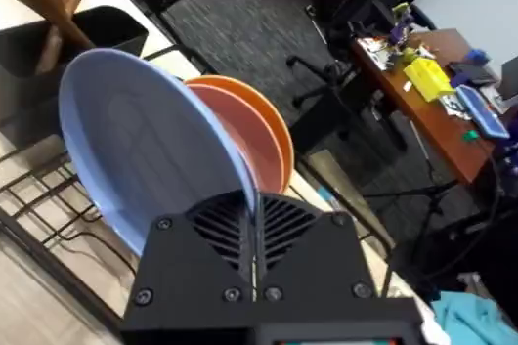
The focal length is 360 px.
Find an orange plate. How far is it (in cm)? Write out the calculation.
Position in the image: (248, 129)
Edges: (215, 87), (282, 184)
Size in pixels = √((282 − 215)² + (184 − 87)²) = 118 px
Physical size ≈ 11.8 cm
Distance = focal length × physical size / size in pixels = 360 × 11.8 / 118 = 36.0 cm
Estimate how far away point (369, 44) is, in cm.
137.8
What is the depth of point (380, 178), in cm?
245.2
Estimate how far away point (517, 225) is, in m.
1.806
